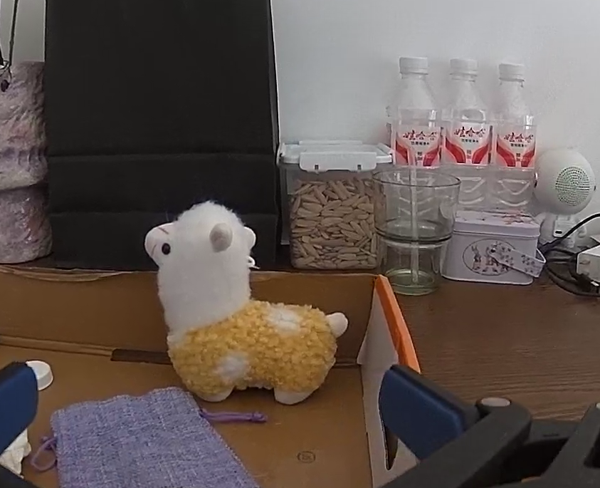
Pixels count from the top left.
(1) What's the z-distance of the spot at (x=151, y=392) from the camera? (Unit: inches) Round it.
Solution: Maybe 12 inches.
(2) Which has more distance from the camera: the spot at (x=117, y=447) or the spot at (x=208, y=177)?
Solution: That's the spot at (x=208, y=177).
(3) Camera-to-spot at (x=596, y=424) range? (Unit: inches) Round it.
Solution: The camera is 3 inches from the spot at (x=596, y=424).
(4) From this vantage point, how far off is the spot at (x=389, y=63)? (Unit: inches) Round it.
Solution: The camera is 24 inches from the spot at (x=389, y=63).
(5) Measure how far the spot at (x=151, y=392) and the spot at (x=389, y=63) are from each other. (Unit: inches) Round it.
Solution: Just about 19 inches.
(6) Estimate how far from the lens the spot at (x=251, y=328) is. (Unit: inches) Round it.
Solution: Somewhere near 12 inches.
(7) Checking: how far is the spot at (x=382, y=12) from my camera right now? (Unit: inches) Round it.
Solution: The camera is 23 inches from the spot at (x=382, y=12).
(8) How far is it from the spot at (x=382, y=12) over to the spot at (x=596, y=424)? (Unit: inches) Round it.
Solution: Straight line: 23 inches.
